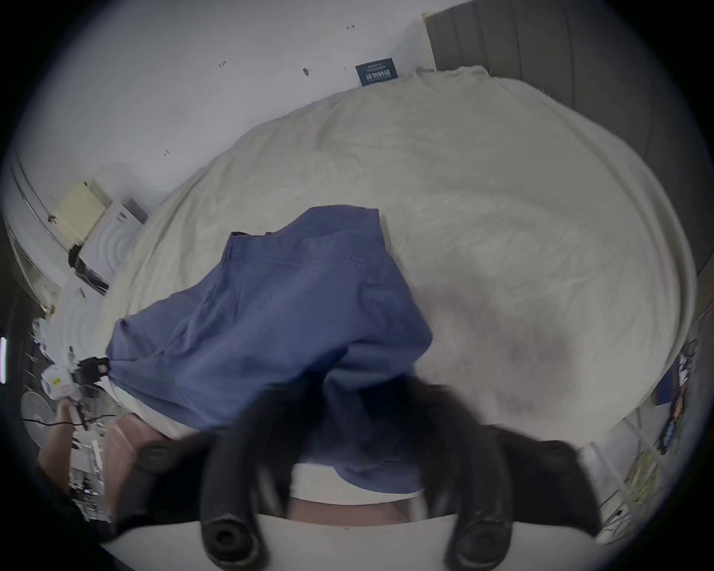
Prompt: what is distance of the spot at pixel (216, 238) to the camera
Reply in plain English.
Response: The distance from the camera to the spot at pixel (216, 238) is 275 mm.

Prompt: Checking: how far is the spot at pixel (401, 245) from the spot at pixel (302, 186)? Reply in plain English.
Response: The spot at pixel (401, 245) and the spot at pixel (302, 186) sit about 169 mm from each other.

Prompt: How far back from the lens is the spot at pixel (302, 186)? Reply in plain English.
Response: From where the picture was taken, the spot at pixel (302, 186) is about 250 mm away.

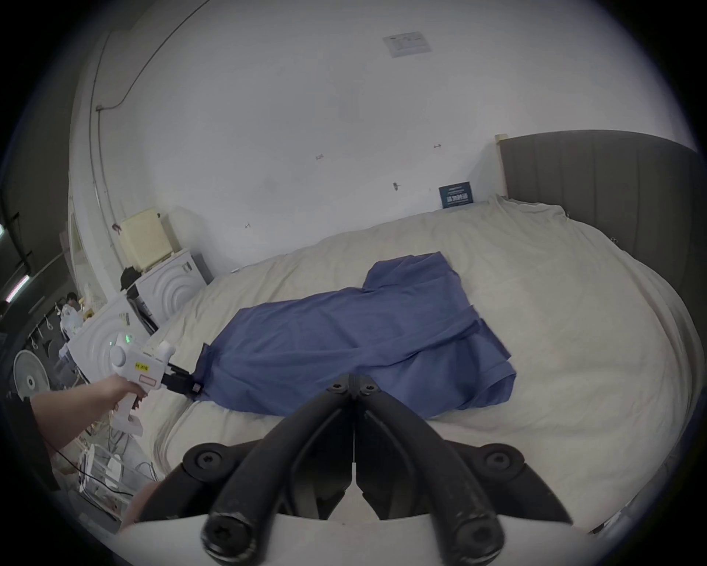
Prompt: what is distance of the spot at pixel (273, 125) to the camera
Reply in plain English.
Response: The distance from the camera to the spot at pixel (273, 125) is 923 mm.

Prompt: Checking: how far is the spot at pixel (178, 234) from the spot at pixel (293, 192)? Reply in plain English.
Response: The spot at pixel (178, 234) and the spot at pixel (293, 192) sit about 1284 mm from each other.

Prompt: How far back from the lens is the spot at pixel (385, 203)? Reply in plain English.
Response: From where the picture was taken, the spot at pixel (385, 203) is about 1068 mm away.

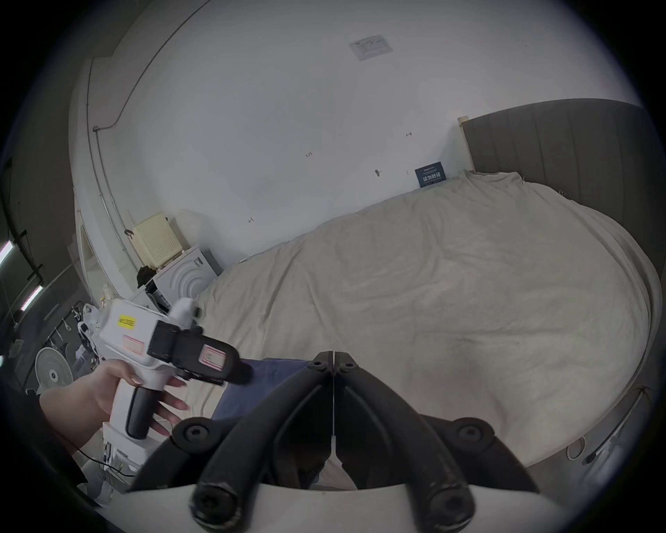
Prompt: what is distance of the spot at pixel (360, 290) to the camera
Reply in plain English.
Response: The distance from the camera to the spot at pixel (360, 290) is 465 mm.

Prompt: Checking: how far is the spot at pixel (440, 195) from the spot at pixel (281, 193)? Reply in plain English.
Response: The spot at pixel (440, 195) and the spot at pixel (281, 193) sit about 994 mm from each other.

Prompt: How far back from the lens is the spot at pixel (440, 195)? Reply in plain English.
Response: From where the picture was taken, the spot at pixel (440, 195) is about 749 mm away.

